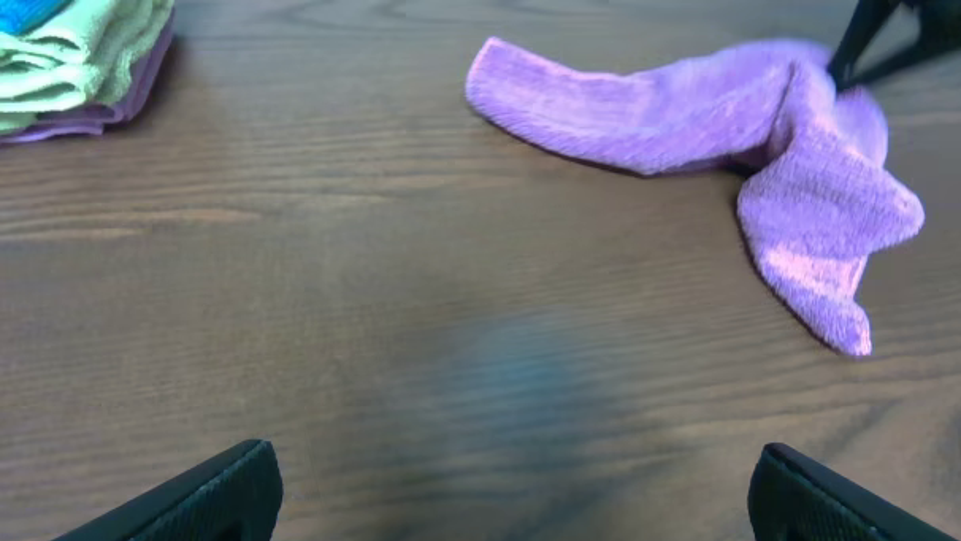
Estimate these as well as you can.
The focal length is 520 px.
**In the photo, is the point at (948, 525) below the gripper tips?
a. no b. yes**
b. yes

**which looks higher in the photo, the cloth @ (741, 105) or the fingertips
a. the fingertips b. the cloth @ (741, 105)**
b. the cloth @ (741, 105)

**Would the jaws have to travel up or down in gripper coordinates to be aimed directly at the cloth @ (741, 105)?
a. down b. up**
b. up

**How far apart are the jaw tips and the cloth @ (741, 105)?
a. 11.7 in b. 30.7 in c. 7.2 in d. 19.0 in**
a. 11.7 in

